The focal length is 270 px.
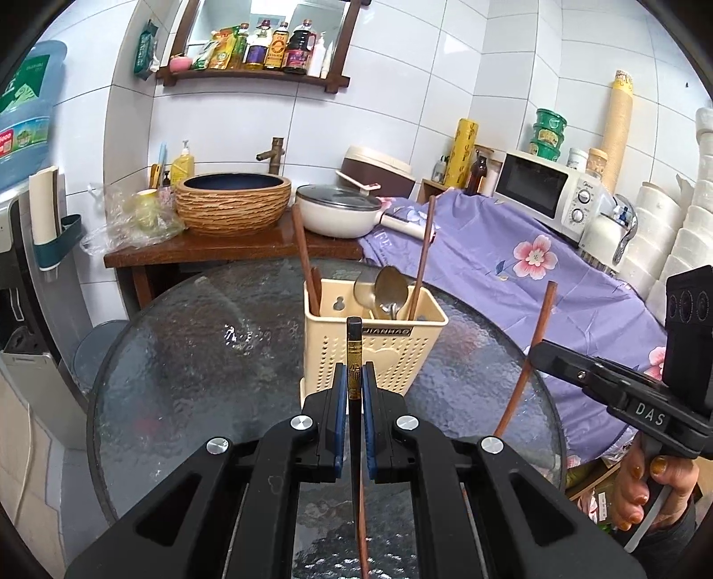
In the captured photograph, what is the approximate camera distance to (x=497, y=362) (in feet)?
1.545

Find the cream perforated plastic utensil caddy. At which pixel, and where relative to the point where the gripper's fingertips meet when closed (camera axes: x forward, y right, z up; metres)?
(401, 356), offset (0.153, 0.048, -0.026)

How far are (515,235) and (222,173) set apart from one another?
3.577 feet

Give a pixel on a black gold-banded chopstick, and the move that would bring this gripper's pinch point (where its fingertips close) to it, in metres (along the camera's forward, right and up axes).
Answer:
(354, 348), offset (-0.013, 0.000, 0.014)

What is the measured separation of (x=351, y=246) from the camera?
0.824 m

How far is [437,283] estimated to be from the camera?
2.648 feet

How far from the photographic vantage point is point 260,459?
0.062 m

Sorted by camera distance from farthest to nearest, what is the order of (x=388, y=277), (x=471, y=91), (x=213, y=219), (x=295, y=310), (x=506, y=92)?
(x=471, y=91), (x=506, y=92), (x=213, y=219), (x=295, y=310), (x=388, y=277)

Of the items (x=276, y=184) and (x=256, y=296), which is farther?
(x=276, y=184)

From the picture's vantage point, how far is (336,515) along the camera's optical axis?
0.703 feet

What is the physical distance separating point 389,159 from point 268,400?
0.969 m

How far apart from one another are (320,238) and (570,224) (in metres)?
0.852

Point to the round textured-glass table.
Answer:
[178, 356]

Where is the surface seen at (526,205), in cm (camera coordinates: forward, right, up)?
(86.3, 66.1, 36.6)

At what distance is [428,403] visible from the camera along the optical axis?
0.367 metres

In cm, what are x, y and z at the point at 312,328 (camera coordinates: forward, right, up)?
(24.1, -3.9, -2.6)

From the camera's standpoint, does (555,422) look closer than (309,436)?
No

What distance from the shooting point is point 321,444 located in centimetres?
7.3

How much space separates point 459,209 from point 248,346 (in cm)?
97.8

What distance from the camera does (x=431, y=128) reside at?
1128mm
